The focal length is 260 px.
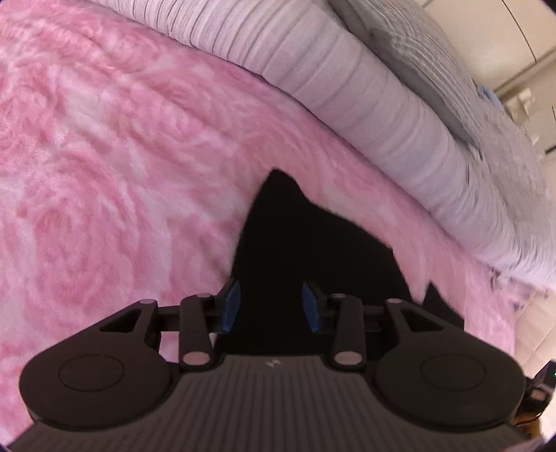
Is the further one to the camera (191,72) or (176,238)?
(191,72)

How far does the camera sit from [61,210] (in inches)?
5.29

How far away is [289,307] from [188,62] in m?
0.262

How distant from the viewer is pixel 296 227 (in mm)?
225

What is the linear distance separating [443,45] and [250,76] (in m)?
0.339

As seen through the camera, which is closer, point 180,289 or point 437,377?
point 437,377

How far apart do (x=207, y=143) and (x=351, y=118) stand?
177 millimetres

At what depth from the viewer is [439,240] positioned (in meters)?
0.380

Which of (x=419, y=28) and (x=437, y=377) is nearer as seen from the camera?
(x=437, y=377)

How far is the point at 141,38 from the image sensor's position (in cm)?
20.9

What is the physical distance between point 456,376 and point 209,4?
32.6cm

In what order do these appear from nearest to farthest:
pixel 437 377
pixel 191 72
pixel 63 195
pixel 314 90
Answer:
pixel 437 377 → pixel 63 195 → pixel 191 72 → pixel 314 90

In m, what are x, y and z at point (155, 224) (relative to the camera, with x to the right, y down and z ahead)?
(-0.082, 0.000, 0.169)

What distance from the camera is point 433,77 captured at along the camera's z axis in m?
0.276

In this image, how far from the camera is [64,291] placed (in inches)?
4.78

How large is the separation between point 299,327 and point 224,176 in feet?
0.444

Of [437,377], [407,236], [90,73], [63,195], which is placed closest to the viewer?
[437,377]

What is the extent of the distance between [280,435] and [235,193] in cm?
18.7

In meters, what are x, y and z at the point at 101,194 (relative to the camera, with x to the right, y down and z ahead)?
(-0.121, -0.021, 0.154)

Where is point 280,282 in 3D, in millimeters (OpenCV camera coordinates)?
(5, 45, 199)

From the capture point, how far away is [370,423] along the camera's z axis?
0.038 meters

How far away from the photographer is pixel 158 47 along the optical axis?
21.7 centimetres

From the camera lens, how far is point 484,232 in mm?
375
